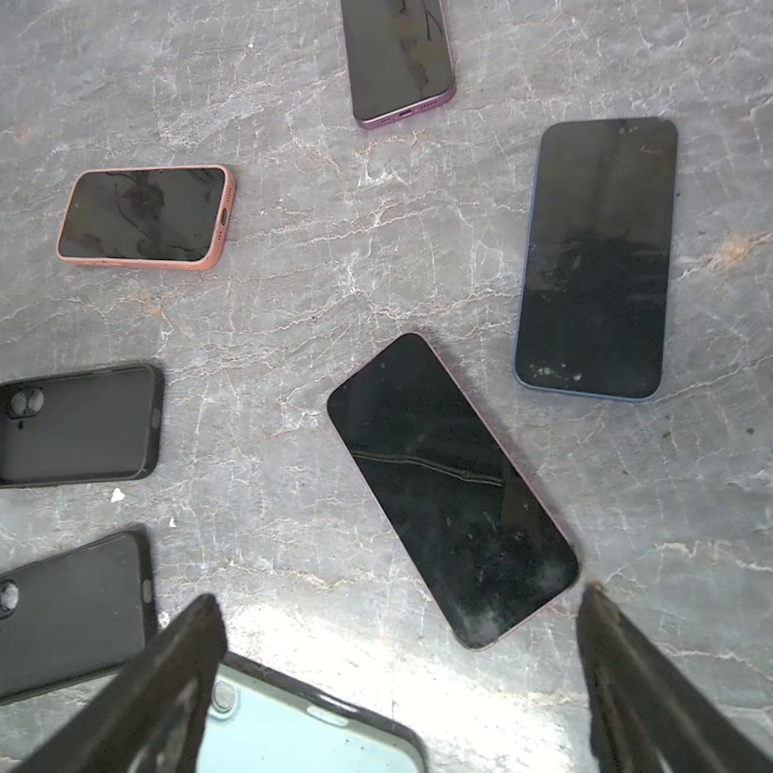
Operator: Is the black case @ (80, 623) farther from the left or right edge of the photo?
A) left
B) right
Robot: B)
Operator: Swiping the purple-edged phone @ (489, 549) away from the gripper: right or left, from the camera's view?
A) right
B) left
Robot: A)
Operator: If the gripper pulled the purple-edged phone sideways toward itself, which way would the purple-edged phone slide, left or right, from the camera's view?
A) left
B) right
Robot: A)
